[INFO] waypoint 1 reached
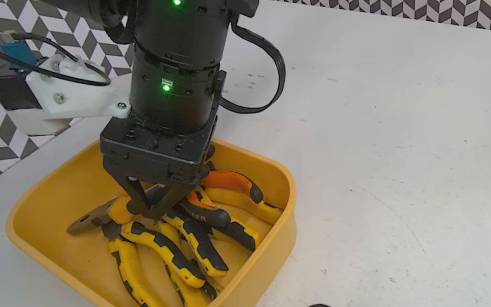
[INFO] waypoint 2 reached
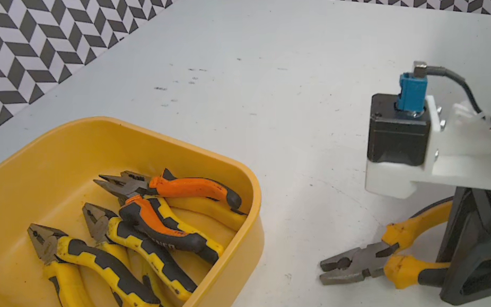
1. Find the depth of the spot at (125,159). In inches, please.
16.8 inches from the camera.
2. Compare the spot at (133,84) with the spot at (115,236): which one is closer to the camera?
The spot at (115,236) is closer.
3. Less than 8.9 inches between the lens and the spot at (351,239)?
Nope
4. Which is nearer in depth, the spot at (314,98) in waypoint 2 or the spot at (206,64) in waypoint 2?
That would be the spot at (314,98) in waypoint 2.
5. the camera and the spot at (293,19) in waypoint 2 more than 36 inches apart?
Nope
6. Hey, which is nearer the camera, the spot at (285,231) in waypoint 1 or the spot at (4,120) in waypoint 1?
The spot at (285,231) in waypoint 1 is closer to the camera.
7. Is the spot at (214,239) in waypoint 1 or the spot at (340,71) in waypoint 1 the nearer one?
The spot at (214,239) in waypoint 1 sits closer.
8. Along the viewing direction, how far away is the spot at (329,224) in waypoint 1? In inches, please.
Depth: 14.0 inches.
